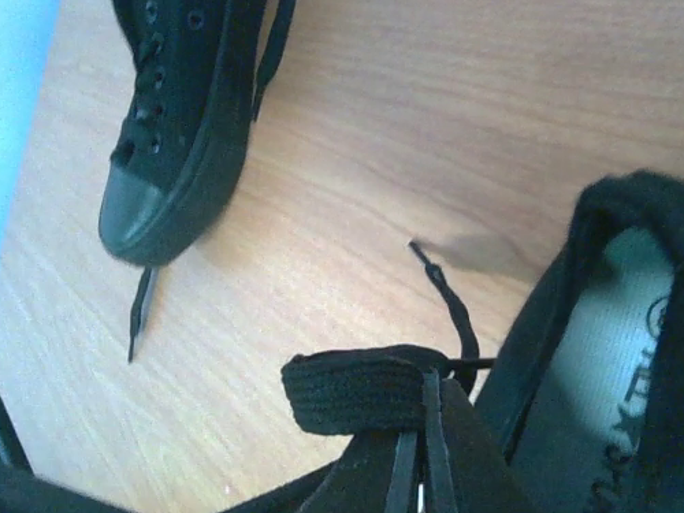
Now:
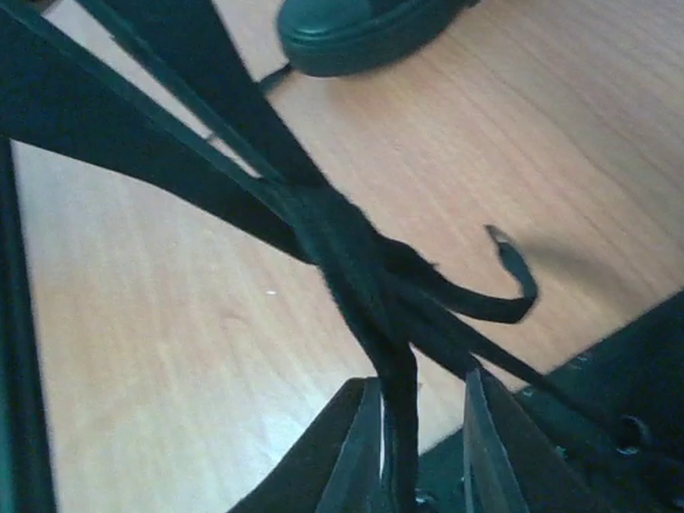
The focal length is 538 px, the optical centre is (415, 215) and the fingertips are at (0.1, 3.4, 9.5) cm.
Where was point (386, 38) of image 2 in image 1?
[190, 205]
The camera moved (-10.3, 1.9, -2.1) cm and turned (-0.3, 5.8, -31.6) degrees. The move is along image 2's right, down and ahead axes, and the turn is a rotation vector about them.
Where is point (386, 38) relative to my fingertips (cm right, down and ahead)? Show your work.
Match in image 1: (190, 205)
Lens distortion: small
With the camera's turn undone = (190, 205) rotated by (0.3, -5.8, 31.6) degrees = (168, 65)
Disparity in x = 168 − 386 = -218 px
Pixels from centre = 168 − 415 = -247 px
Depth = (focal length × move right − pixels from centre × move ahead) ÷ disparity = (538 × (-10.3) − (-247) × (-2.1)) ÷ (-218) = (-5541.4 − 518.7) ÷ (-218) = -6060.1 ÷ (-218) = 27.8 cm
Right of the camera = (x − centre x) × depth ÷ focal length = (386 − 415) × 27.8 ÷ 538 = -1.5 cm
Down from the camera = (y − centre y) × depth ÷ focal length = (38 − 215) × 27.8 ÷ 538 = -9.1 cm
From the fingertips = (right, down, depth) − fingertips = (-1.5, -9.1, 27.8) − (0.1, 3.4, 9.5) = (-1.6, -12.5, 18.3) cm
Between the fingers? no
